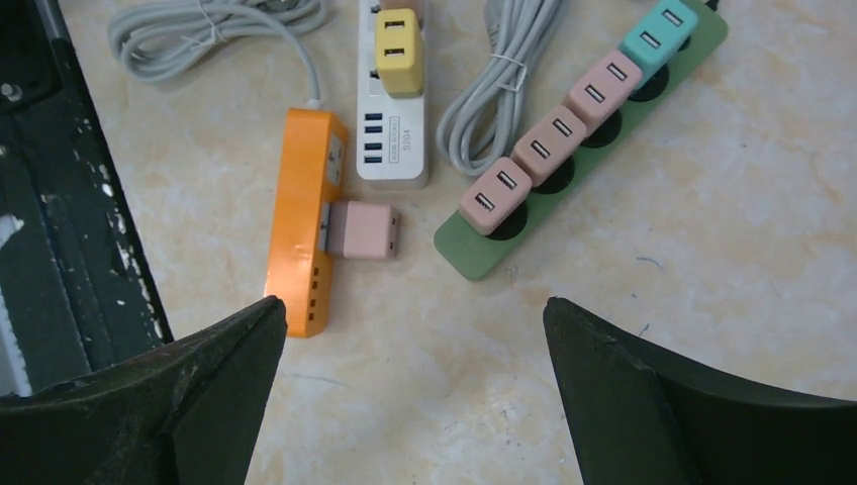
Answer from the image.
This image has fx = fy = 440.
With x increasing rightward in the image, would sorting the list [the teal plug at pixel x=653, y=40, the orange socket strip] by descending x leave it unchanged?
yes
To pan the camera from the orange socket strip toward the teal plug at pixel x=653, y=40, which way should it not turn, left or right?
left
